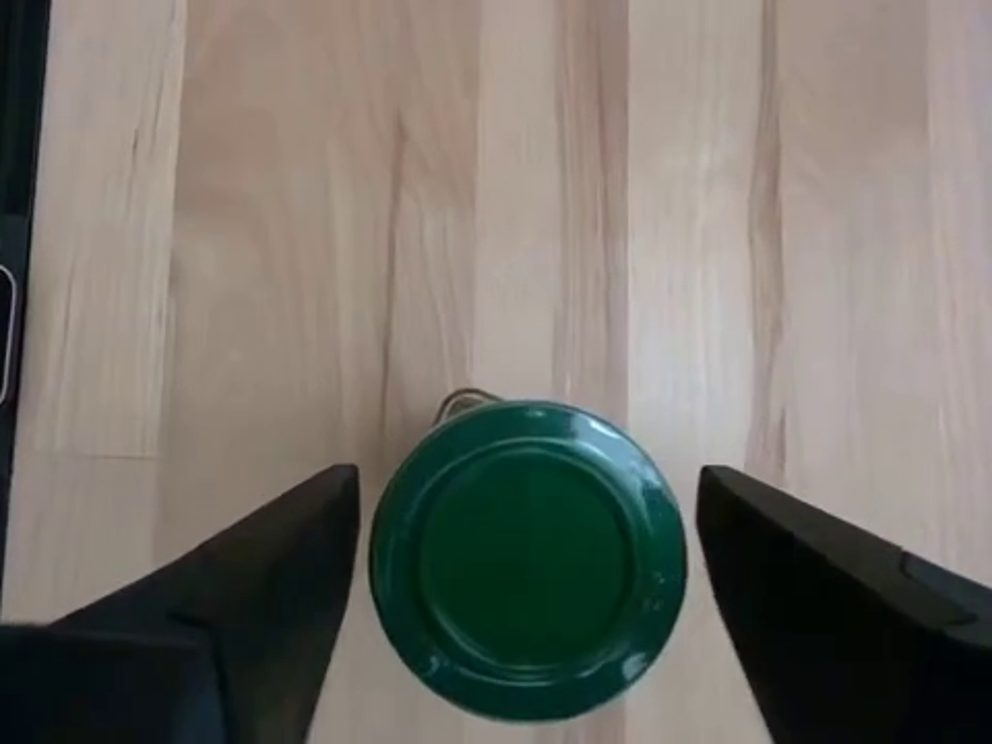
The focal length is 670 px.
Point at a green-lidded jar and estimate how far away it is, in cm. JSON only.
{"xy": [530, 559], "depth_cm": 9.3}
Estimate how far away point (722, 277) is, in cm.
20.4
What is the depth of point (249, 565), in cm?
7.0
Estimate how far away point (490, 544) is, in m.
0.093
